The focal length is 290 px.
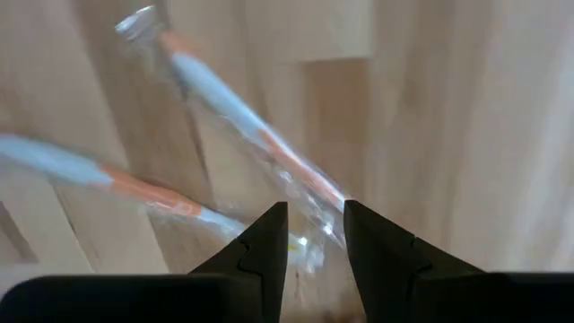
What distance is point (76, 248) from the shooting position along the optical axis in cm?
19.2

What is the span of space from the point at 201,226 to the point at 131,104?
81 mm

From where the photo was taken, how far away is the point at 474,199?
162 mm

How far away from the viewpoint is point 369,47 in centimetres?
12.9

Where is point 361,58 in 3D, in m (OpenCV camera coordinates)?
(0.033, -0.047, 0.132)

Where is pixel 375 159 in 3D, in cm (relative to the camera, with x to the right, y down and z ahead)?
(4.5, -0.2, 15.4)

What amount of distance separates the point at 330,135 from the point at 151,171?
102 mm

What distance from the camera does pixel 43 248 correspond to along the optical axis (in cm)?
19.4

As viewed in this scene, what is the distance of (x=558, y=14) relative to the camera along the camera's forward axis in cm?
12.1

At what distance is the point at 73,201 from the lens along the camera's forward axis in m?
0.175

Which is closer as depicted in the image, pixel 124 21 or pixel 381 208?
pixel 124 21

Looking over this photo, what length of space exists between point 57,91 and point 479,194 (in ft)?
0.754

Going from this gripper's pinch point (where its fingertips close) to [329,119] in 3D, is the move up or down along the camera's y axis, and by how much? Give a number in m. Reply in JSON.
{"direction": "up", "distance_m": 0.040}

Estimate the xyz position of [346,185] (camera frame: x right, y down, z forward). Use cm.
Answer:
(3.2, 1.3, 16.1)

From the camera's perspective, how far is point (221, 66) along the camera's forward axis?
136 mm

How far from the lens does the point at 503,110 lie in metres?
0.139

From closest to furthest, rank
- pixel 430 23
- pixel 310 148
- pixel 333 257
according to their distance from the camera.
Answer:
pixel 430 23
pixel 310 148
pixel 333 257

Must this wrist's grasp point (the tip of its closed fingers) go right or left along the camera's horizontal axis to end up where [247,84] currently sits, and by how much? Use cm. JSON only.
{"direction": "left", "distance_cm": 3.1}

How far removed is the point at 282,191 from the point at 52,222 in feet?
0.492

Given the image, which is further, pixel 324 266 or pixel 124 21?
pixel 324 266

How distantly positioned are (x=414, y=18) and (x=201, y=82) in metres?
0.100

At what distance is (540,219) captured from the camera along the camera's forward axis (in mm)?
166

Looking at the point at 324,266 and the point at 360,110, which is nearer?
the point at 360,110

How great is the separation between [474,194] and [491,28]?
0.085 metres

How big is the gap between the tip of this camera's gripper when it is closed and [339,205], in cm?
6.2

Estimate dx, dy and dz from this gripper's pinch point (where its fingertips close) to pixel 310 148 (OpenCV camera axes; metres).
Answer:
(0.001, -0.026, 0.044)

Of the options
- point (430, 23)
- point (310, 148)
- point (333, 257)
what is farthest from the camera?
point (333, 257)
